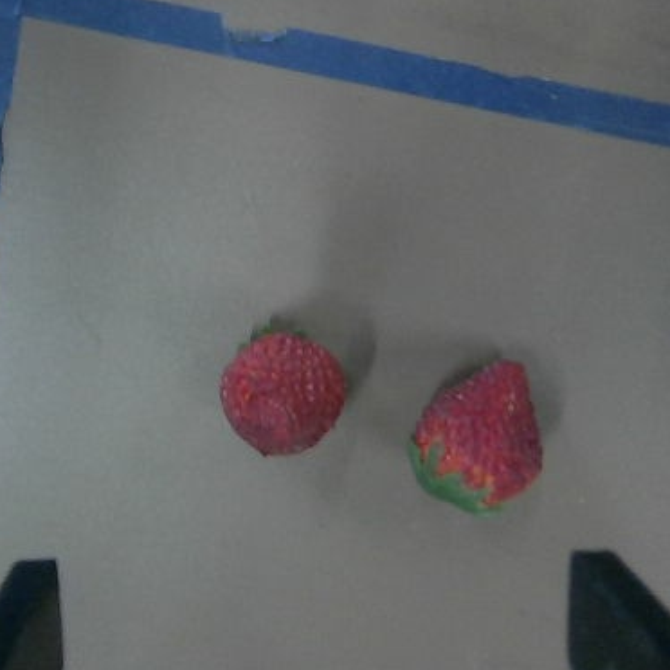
- Along the approach vector, what's the offset from the TCP to the strawberry at (x=478, y=452), in cm?
- 4.2 centimeters.
- Left or right of the gripper: the strawberry at (x=478, y=452)?
- Right.
- tell me up or down in the wrist image to point at the strawberry at (x=478, y=452)
- Up.
